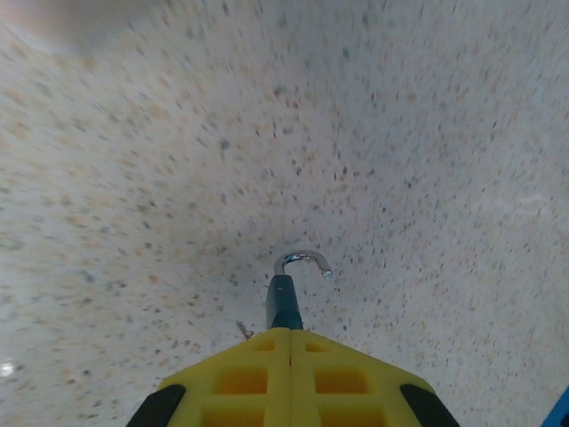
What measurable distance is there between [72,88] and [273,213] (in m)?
0.084

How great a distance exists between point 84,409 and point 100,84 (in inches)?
4.71

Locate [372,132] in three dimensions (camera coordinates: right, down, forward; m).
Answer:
(0.042, -0.040, 0.166)

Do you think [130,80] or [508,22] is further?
[508,22]

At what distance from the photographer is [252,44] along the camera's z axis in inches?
5.18

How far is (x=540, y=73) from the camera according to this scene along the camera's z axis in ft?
0.704

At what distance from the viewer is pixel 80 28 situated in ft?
0.350

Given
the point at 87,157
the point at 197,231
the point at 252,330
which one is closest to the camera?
the point at 87,157

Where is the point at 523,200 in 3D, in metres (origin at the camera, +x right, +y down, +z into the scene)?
(0.162, -0.011, 0.235)

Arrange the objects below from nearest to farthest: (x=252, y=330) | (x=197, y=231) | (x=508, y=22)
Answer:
1. (x=197, y=231)
2. (x=252, y=330)
3. (x=508, y=22)

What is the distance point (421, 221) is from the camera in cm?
19.4

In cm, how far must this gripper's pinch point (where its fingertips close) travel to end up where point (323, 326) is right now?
8.9

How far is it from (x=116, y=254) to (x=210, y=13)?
0.304 ft

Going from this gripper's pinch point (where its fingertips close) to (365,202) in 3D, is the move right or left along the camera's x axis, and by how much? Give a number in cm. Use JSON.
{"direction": "right", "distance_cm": 3.8}

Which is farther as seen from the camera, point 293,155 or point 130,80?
point 293,155

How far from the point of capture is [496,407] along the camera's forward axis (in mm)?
280

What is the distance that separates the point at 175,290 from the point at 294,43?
0.110m

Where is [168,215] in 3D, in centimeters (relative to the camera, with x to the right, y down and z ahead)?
(-4.4, -0.1, 13.1)

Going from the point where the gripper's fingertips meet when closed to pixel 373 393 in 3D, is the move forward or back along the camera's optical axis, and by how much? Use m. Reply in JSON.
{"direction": "back", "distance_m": 0.032}

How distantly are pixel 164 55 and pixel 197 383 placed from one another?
105 millimetres

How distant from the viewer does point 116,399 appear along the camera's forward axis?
13.7 centimetres

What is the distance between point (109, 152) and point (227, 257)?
0.059 metres

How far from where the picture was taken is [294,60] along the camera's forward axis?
0.141 metres

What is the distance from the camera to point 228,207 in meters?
0.141

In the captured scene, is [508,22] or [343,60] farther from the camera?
[508,22]

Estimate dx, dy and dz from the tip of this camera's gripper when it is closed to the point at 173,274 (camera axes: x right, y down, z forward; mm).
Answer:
(-45, -12, 44)

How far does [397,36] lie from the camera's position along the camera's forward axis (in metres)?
0.161
